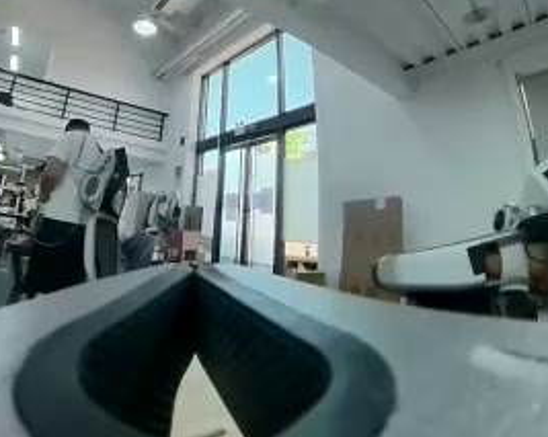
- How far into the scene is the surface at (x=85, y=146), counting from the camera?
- 5.1 feet.
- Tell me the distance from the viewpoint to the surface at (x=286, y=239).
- 15.7 feet.
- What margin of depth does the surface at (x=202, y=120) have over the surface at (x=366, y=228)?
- 9.7 feet.
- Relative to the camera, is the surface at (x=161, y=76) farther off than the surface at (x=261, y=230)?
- Yes.
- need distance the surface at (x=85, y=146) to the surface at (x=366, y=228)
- 9.1 feet.
